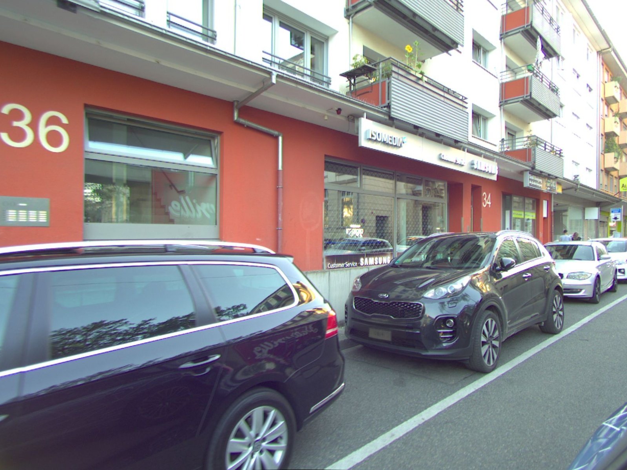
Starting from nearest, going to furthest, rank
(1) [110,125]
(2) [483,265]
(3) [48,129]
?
(2) [483,265], (3) [48,129], (1) [110,125]

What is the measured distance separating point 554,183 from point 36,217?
64.5 feet

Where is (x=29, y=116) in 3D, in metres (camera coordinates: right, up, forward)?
(-3.98, 1.60, 5.34)

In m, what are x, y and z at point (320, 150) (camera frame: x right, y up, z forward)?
(0.16, 1.94, 9.25)

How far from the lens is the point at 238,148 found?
771 cm

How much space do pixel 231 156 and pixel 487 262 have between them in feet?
16.2

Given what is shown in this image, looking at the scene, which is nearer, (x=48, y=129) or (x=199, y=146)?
(x=48, y=129)

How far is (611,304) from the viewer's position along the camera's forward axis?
8670 mm

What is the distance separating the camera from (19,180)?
5240 millimetres

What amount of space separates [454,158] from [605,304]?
4.97m

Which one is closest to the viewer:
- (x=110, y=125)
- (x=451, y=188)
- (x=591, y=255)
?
(x=110, y=125)

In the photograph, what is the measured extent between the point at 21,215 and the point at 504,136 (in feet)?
55.8

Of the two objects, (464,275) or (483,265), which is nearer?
(464,275)

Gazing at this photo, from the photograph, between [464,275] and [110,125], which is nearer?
[464,275]

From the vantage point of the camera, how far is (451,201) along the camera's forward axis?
14.9m

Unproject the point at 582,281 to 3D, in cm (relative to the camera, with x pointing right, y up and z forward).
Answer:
(608, -101, 898)

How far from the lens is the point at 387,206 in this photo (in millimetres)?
39263

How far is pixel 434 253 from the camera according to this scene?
6.81 meters

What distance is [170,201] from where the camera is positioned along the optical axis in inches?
368

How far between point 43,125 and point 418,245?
587cm

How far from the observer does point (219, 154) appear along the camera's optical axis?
7.57 meters

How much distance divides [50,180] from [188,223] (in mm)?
2258

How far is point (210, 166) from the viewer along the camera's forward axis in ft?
24.5
